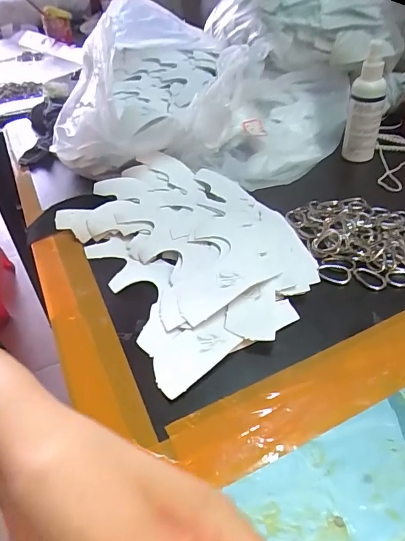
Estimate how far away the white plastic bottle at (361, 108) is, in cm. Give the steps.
Edge pixels: (376, 39), (357, 162)
Physical size: about 14.4 cm
Size in pixels = sqrt((376 - 357)^2 + (162 - 39)^2) = 124 px
Focal length: about 420 px
Depth = focal length * physical size / size in pixels = 420 * 14.4 / 124 = 48.8 cm
